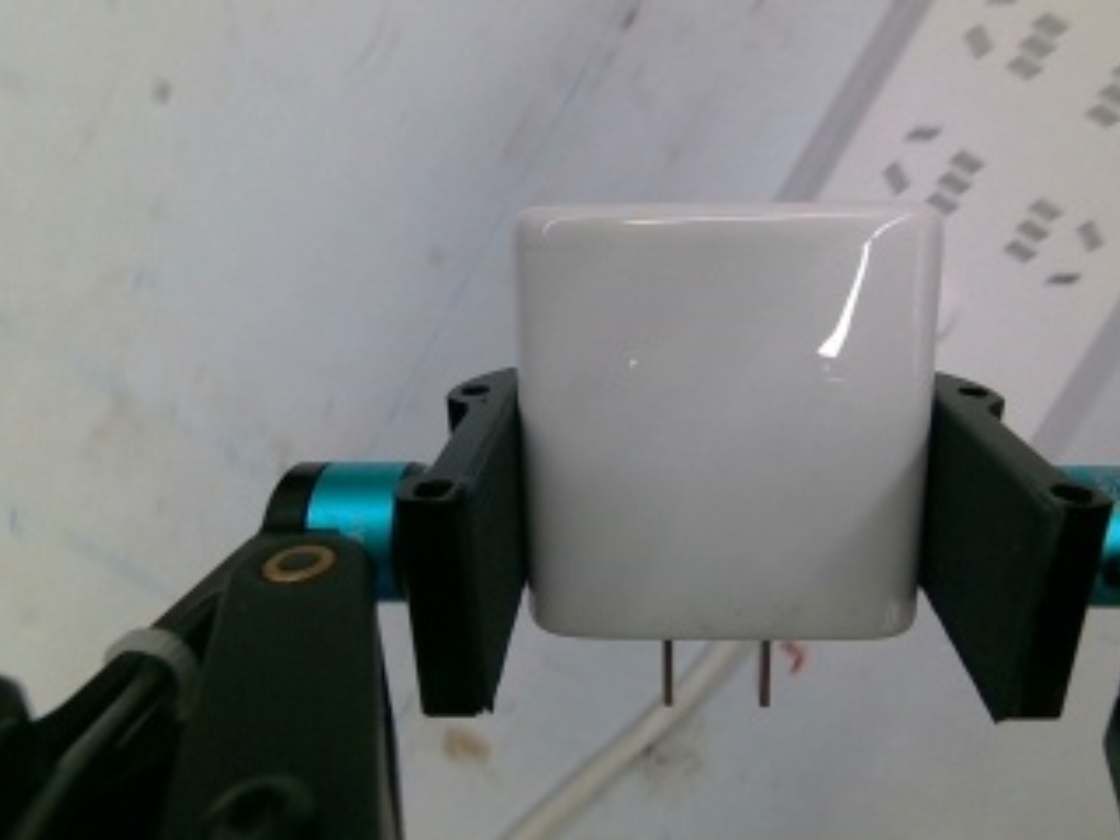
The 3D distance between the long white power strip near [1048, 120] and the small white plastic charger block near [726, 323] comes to 17.2 centimetres.
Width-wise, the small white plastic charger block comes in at 4.9 centimetres.
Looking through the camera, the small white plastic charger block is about 8.9 centimetres away.
